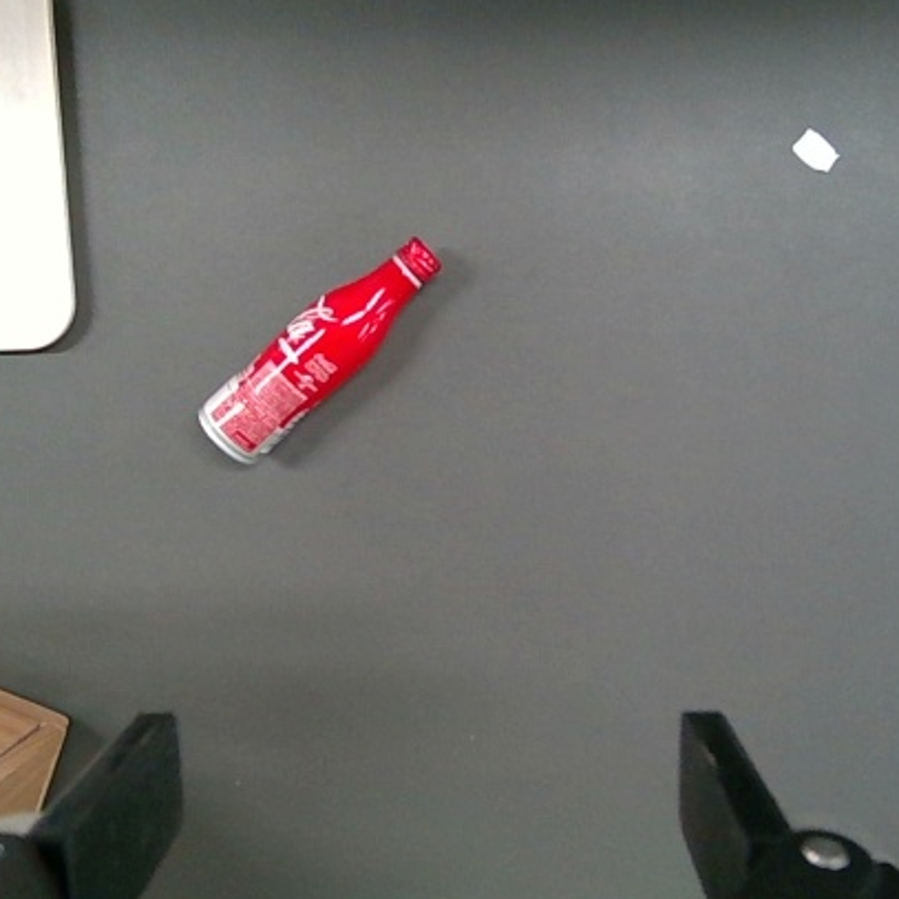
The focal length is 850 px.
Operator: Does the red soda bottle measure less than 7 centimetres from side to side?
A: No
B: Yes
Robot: B
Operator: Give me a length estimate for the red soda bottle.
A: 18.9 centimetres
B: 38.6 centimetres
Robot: A
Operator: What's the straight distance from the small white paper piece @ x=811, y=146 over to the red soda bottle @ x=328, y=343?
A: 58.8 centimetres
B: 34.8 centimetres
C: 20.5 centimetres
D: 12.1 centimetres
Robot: B
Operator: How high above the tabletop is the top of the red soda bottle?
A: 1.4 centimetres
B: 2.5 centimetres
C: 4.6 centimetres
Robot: C
